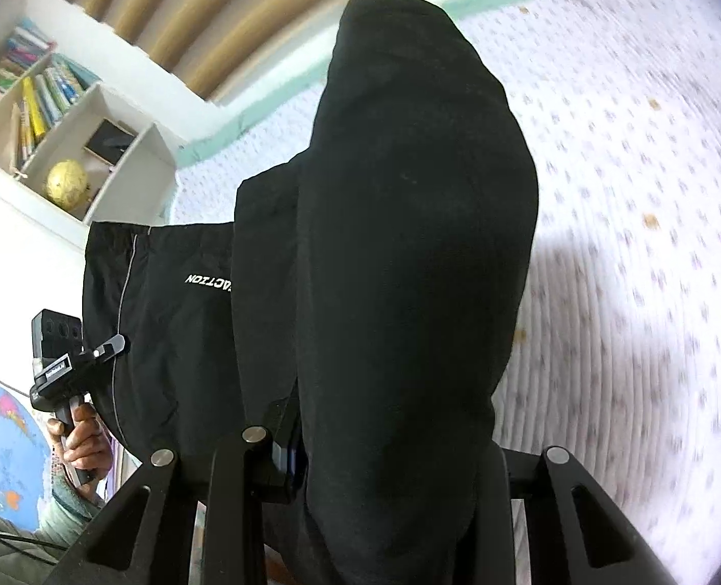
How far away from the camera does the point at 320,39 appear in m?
0.747

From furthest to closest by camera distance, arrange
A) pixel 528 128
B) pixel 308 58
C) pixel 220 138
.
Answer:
pixel 220 138 → pixel 308 58 → pixel 528 128

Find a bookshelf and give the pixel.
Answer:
(49, 114)

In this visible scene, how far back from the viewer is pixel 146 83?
35.06 inches

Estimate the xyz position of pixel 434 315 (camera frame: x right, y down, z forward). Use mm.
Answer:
(15, 5, 62)

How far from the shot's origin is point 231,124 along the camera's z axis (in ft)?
3.626

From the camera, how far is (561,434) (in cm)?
18.7

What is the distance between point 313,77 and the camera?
0.826 meters

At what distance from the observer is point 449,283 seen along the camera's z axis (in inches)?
2.47

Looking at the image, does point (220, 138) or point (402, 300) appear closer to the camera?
point (402, 300)

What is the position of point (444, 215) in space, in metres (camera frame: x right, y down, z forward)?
(0.018, -0.016, 0.064)

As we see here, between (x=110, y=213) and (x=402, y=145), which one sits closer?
(x=402, y=145)

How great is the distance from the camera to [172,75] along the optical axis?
0.868 metres

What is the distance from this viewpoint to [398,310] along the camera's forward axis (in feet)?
0.205

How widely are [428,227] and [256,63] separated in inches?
44.98

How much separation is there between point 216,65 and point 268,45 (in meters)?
0.228

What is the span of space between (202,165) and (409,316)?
1430 mm

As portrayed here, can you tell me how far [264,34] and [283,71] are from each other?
170 millimetres
